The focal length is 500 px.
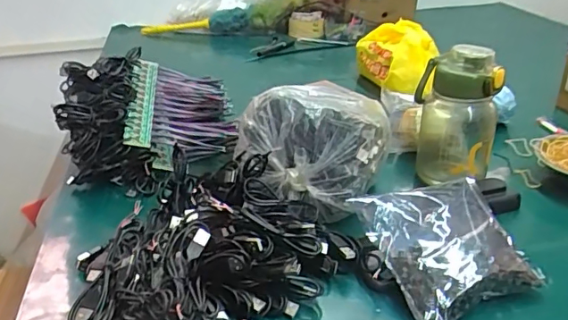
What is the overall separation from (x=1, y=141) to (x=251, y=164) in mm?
1160

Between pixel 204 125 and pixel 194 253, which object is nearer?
pixel 194 253

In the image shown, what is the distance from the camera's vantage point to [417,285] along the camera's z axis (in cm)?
44.1

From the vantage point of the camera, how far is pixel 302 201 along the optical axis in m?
0.533

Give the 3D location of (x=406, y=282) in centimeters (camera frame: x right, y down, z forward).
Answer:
(10.8, 10.8, 44.6)

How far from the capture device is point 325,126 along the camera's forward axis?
52.4cm

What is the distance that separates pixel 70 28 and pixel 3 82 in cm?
23.6

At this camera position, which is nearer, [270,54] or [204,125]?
[204,125]

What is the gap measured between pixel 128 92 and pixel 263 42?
0.636 m

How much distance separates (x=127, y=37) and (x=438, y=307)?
1186 millimetres

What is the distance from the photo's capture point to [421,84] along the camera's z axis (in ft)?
1.989

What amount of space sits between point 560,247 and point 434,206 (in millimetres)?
163

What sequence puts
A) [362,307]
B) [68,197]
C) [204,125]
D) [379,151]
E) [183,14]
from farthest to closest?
[183,14], [204,125], [68,197], [379,151], [362,307]

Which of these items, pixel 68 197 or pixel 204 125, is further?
pixel 204 125

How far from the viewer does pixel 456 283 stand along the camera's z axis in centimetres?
43.1

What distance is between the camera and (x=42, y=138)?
55.20 inches

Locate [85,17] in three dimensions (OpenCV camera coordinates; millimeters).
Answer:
(-543, -389, 1379)

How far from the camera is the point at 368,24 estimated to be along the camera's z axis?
1204 mm

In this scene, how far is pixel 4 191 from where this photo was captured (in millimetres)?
1486

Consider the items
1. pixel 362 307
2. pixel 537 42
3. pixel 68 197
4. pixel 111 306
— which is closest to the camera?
pixel 111 306

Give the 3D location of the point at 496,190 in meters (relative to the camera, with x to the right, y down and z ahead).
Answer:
(0.240, 0.035, 0.570)

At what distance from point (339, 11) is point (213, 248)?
0.883 m

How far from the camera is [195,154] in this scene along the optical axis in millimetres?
674
